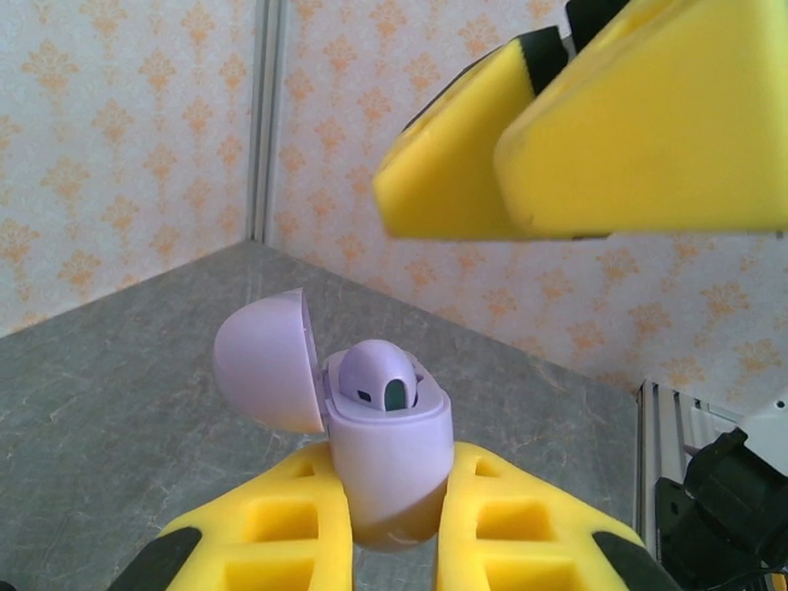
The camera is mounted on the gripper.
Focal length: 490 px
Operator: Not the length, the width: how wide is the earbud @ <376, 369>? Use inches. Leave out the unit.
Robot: 0.5
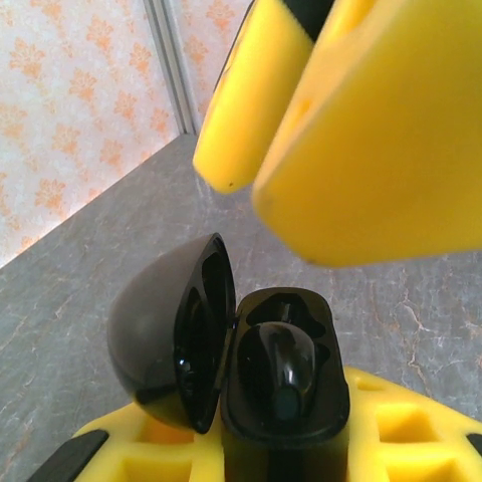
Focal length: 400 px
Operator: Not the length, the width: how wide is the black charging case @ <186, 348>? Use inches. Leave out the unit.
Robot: 1.6
